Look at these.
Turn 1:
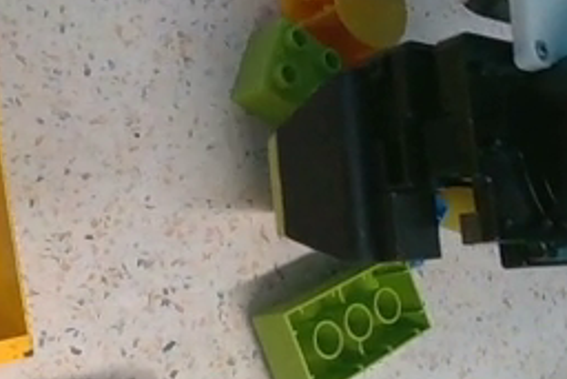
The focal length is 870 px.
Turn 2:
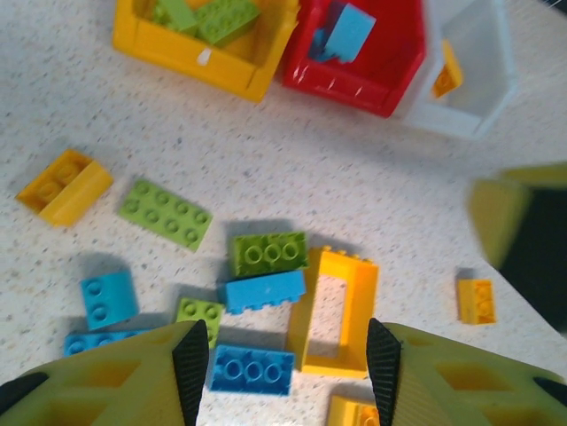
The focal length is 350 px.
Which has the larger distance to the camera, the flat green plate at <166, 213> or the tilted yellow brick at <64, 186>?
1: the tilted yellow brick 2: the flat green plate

2

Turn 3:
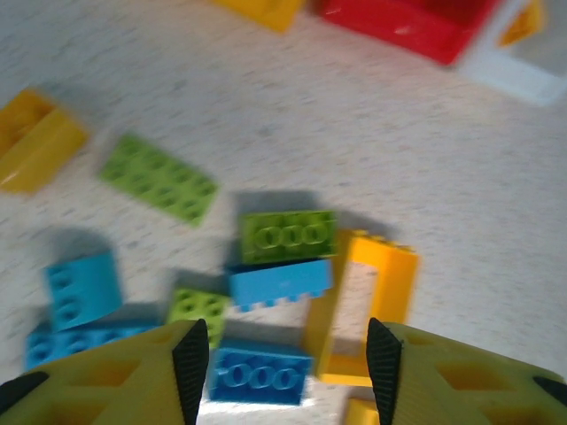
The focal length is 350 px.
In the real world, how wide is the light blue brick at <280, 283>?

2.0 centimetres

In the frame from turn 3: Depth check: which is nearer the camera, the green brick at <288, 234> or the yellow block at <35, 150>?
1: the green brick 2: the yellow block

2

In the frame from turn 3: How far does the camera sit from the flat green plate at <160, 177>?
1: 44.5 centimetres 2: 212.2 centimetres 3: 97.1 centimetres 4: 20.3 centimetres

4

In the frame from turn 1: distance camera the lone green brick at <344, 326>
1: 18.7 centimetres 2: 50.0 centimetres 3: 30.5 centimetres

3

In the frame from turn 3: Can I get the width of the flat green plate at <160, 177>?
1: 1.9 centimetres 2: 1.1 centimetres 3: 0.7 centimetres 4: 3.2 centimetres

4

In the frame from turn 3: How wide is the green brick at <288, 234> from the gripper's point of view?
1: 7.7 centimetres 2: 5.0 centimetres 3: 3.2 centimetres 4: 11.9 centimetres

3

